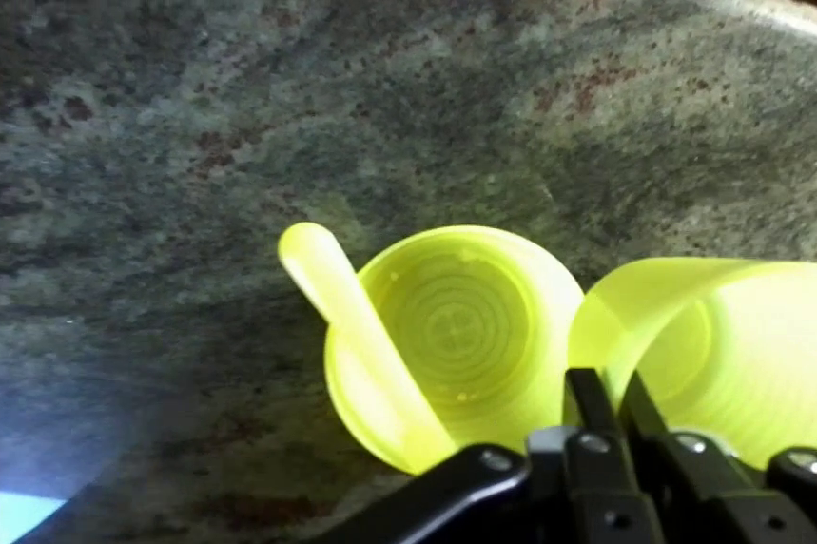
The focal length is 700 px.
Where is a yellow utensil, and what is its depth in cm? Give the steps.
Pixel: (362, 342)
Endpoints: (293, 226), (422, 453)
Apparent size = sqrt((422 - 293)^2 + (453 - 226)^2) = 261 px
Physical size ≈ 11.4 cm
Depth = focal length * physical size / apparent size = 700 * 11.4 / 261 = 30.6 cm
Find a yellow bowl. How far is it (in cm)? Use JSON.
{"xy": [467, 314], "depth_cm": 34.4}
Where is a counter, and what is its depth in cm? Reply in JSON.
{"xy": [163, 152], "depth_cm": 30.7}
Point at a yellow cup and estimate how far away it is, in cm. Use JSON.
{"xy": [795, 361], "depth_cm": 19.9}
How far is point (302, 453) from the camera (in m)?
0.363
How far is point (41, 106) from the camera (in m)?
0.295
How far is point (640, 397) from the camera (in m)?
0.152
